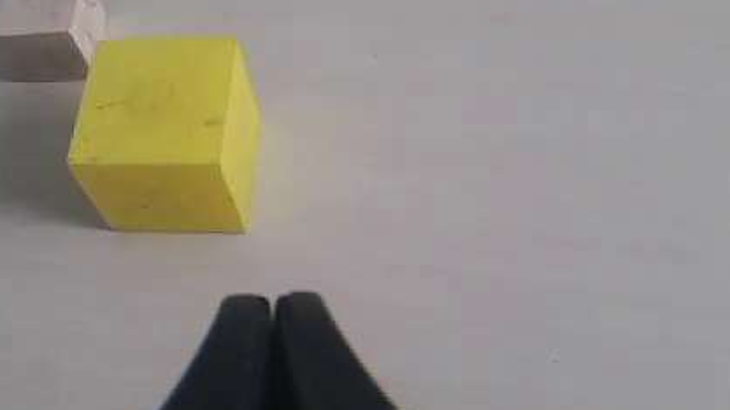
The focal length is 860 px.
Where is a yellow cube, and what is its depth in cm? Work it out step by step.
Position in the image: (169, 118)
Edges: (162, 231), (166, 38)
Apparent size = √((166 - 162)² + (231 - 38)²) = 193 px
Real size ≈ 8.1 cm
Depth = focal length × real size / apparent size = 860 × 8.1 / 193 = 36.1 cm
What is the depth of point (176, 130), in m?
0.328
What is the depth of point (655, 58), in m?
0.382
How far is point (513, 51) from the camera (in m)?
0.395
